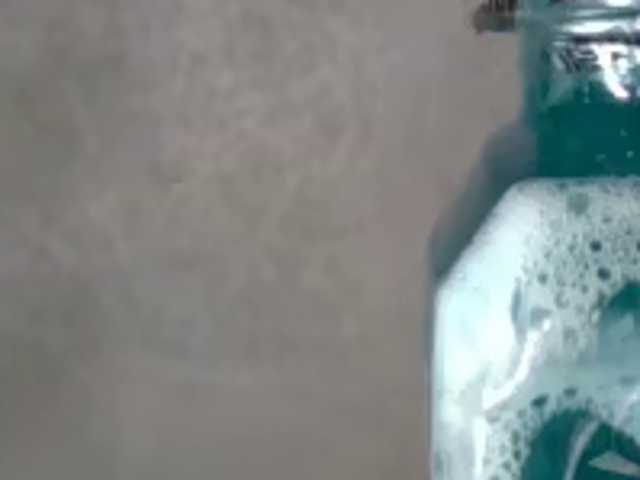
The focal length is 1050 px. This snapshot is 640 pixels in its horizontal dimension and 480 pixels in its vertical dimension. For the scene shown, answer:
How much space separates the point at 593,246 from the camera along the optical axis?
0.233 feet

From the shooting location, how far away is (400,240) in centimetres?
15.1

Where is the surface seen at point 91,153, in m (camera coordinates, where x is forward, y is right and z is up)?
(0.165, -0.031, 0.012)

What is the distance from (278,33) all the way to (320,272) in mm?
33

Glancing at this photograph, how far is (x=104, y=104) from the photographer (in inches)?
6.42

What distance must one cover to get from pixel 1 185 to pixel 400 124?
61 mm

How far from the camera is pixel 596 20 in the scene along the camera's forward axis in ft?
0.242

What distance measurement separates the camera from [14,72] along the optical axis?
16.7 centimetres

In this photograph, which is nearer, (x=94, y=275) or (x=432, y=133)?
(x=432, y=133)

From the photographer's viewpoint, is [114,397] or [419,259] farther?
[114,397]

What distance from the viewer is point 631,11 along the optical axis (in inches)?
2.85

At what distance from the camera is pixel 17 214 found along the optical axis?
0.561 ft

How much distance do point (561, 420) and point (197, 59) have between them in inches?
3.91

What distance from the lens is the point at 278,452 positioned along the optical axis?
0.164 m

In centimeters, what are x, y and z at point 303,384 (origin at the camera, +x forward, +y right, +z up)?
(16.0, -0.2, -2.2)

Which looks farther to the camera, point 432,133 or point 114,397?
point 114,397

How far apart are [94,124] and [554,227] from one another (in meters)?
0.104

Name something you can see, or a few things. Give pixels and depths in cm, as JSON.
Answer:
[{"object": "Listerine bottle", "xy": [638, 256], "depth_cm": 7.1}]
